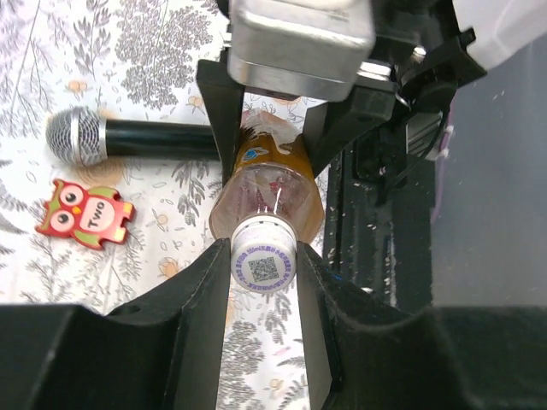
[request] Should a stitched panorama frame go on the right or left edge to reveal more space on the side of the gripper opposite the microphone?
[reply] right
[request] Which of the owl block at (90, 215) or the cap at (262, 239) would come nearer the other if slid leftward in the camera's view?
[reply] the cap
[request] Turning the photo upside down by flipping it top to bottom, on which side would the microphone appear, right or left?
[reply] left
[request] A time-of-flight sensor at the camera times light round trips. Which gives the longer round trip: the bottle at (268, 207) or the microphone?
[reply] the microphone
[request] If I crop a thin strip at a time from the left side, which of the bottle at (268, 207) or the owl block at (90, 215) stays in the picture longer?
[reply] the bottle
